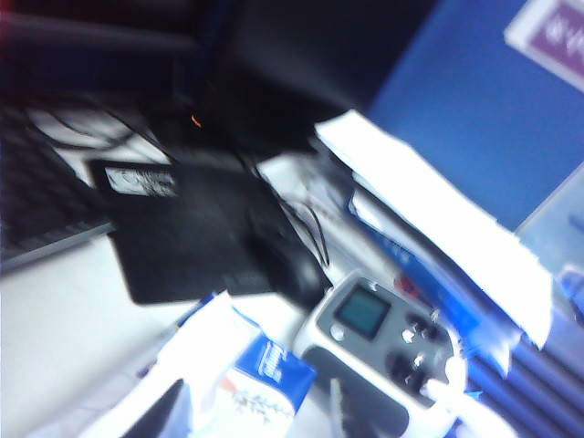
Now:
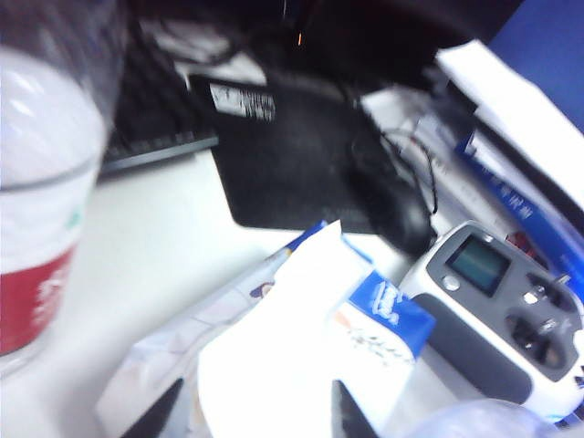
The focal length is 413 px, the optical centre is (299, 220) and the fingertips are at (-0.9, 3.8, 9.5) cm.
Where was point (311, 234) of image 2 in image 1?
[200, 307]
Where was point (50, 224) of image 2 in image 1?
out of view
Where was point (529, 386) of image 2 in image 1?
[407, 417]
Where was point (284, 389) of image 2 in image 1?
out of view
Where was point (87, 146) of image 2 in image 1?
out of view
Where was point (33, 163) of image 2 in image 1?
out of view
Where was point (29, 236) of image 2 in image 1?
out of view
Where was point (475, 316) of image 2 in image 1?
[359, 360]
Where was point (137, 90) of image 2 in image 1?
[26, 190]
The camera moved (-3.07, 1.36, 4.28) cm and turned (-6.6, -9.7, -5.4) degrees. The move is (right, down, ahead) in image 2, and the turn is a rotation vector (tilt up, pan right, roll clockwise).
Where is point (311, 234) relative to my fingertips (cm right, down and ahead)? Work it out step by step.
In image 1: (200, 307)
Lens distortion: small
Corrected for the turn = (200, 307) rotated by (6.6, 9.7, 5.4) degrees = (268, 251)
Disparity in x = 268 - 311 = -43 px
Pixels from centre = 268 - 299 = -31 px
Depth = (focal length · move right - pixels from centre · move ahead) / disparity = (413 · (-3.07) - (-31) · 4.28) / (-43) = (-1267.91 - (-132.68)) / (-43) = -1135.23 / (-43) = 26.4 cm
Right of the camera = (x - centre x) · depth / focal length = (311 - 299) · 26.4 / 413 = 0.8 cm
Down from the camera = (y - centre y) · depth / focal length = (234 - 220) · 26.4 / 413 = 0.9 cm
Offset = (right, down, depth) - fingertips = (0.8, 0.9, 26.4) - (-0.9, 3.8, 9.5) = (1.7, -2.9, 16.9) cm
Between the fingers? no
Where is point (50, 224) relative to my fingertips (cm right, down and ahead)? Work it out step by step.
In image 1: out of view, so can't triangulate
Depth by eye ≈ 12.3 cm
Right of the camera = (x - centre x) · depth / focal length = (50 - 299) · 12.3 / 413 = -7.4 cm
Down from the camera = (y - centre y) · depth / focal length = (224 - 220) · 12.3 / 413 = 0.1 cm
Offset = (right, down, depth) - fingertips = (-7.4, 0.1, 12.3) - (-0.9, 3.8, 9.5) = (-6.5, -3.7, 2.8) cm
Between the fingers? no
